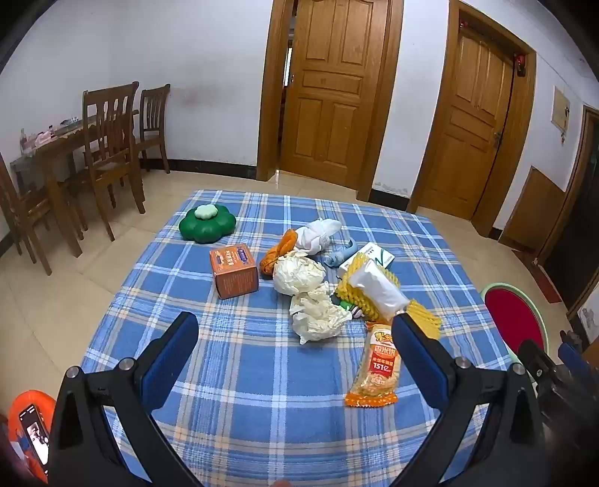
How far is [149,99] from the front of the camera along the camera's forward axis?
1559mm

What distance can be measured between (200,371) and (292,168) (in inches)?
84.34

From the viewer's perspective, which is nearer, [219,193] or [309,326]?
[309,326]

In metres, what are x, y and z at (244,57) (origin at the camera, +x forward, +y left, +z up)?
(1.327, 0.413, 1.504)

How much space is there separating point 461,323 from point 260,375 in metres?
0.279

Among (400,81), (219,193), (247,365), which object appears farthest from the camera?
(400,81)

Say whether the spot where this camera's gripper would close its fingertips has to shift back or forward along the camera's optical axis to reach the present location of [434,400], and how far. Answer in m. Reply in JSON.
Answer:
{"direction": "back", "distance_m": 0.073}

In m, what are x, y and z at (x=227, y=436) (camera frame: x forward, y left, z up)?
(0.142, 0.060, -0.162)

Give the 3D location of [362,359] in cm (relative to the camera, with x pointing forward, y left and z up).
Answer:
(21.7, -6.9, -11.8)

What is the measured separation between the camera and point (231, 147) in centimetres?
183.9

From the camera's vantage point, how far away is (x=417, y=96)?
1.246 m

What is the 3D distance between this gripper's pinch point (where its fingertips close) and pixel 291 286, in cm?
10.5

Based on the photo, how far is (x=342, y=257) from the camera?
326 mm

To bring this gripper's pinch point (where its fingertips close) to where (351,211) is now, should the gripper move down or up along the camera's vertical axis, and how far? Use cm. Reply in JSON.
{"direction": "up", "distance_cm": 11.1}

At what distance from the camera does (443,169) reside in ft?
5.624

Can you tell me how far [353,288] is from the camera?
251 mm

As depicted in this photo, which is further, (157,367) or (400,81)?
(400,81)

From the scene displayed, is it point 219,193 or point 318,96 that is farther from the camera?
point 318,96

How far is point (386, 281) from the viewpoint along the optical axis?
0.769ft

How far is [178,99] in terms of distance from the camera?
1.595 meters

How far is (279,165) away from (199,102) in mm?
1003

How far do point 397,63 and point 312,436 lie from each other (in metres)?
1.915

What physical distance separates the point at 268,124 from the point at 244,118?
210 millimetres

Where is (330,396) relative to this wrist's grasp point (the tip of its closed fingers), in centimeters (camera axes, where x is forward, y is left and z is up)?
(5.3, -3.2, -10.5)

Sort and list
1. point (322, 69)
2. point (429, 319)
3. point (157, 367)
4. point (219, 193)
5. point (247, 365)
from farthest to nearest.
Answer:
point (322, 69), point (219, 193), point (429, 319), point (247, 365), point (157, 367)

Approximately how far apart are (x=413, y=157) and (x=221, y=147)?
1643 mm

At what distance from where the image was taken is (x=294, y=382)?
194 millimetres
